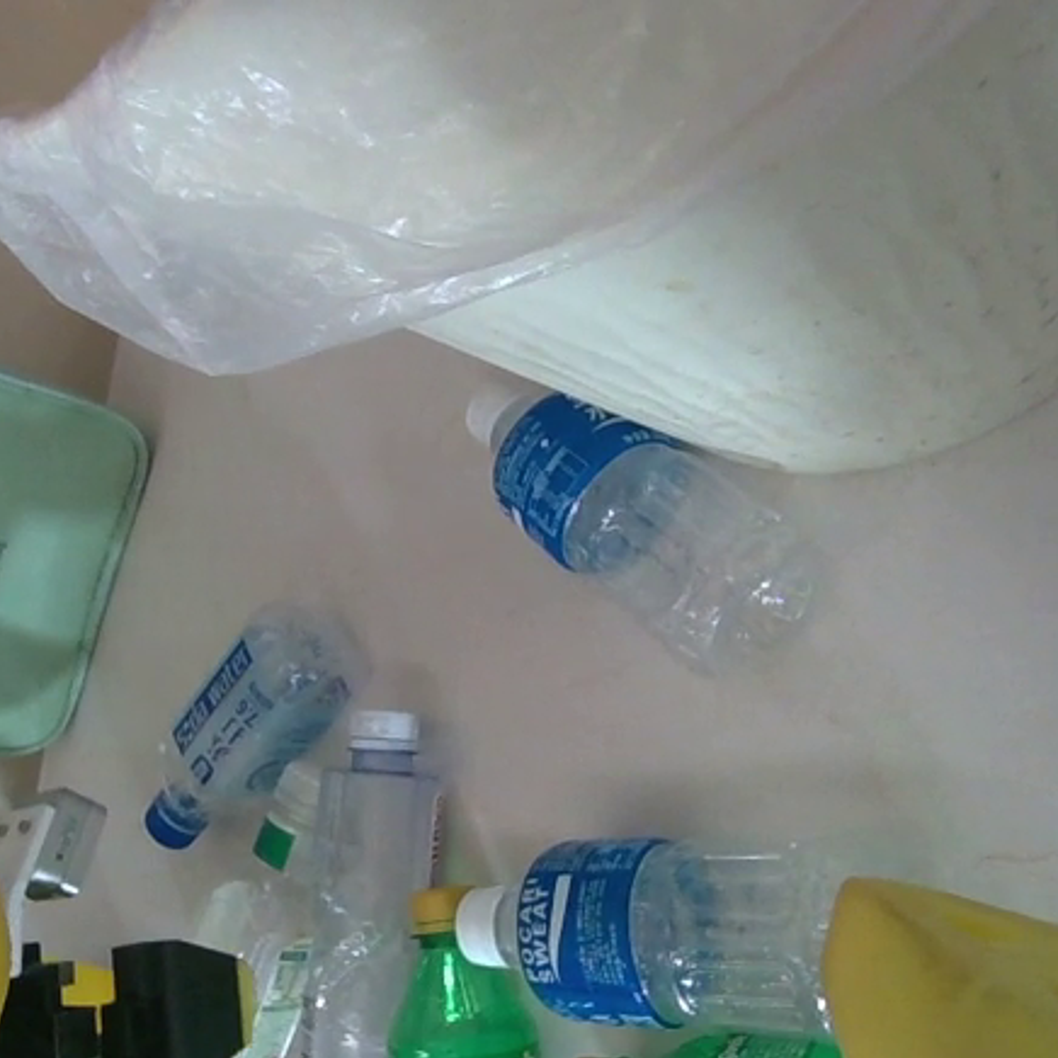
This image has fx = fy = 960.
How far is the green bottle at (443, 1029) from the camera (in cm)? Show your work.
Physical span: about 5.5 cm
Edge pixels: (392, 1034), (532, 1022)
Span in the image = sqrt((532 - 392)^2 + (1034 - 1022)^2) = 141 px
Depth = focal length * physical span / span in the image = 960 * 5.5 / 141 = 37.4 cm
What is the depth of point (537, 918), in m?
0.332
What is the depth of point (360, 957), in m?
0.409
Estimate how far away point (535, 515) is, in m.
0.369
